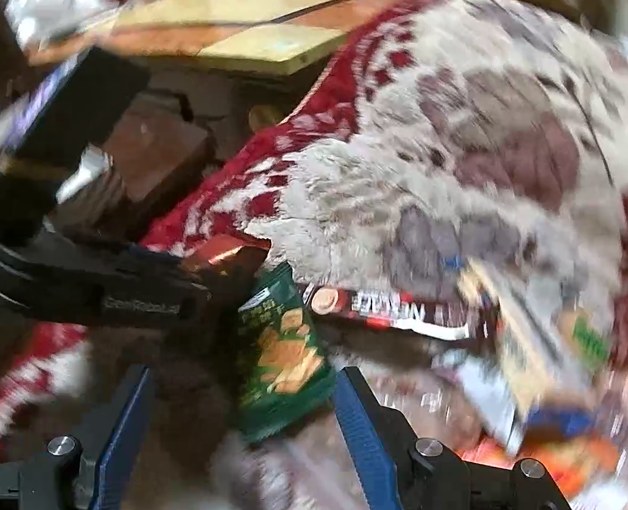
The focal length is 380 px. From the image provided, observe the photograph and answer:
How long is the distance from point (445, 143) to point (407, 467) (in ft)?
1.046

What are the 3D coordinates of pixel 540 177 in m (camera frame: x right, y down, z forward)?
(0.207, -0.072, 0.289)

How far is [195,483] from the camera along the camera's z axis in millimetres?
150

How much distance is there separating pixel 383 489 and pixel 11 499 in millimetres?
82

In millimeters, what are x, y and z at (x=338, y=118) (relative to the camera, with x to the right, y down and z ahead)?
(30, -143, 379)

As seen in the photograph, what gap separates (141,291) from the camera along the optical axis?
0.118 meters

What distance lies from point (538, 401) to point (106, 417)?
0.163m

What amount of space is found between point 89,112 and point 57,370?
17.9 centimetres

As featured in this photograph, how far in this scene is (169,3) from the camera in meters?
0.939

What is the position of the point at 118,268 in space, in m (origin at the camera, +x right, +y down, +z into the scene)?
(-0.068, 0.004, 0.120)

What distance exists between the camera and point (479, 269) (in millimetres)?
211

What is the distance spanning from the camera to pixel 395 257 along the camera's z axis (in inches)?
9.62

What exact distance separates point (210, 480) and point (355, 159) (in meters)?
0.258

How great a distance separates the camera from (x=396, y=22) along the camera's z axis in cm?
37.1

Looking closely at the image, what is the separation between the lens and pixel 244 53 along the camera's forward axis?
18.59 inches

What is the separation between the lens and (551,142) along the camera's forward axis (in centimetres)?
27.7

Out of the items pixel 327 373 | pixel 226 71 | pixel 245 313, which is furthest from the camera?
pixel 226 71

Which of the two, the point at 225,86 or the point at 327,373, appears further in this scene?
the point at 225,86

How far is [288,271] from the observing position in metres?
0.213

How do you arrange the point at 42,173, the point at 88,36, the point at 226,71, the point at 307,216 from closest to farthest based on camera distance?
the point at 42,173
the point at 307,216
the point at 226,71
the point at 88,36

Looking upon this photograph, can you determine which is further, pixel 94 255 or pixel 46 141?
pixel 94 255

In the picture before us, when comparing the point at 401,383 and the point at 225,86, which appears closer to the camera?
the point at 401,383

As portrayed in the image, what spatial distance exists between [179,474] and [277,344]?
0.272 ft
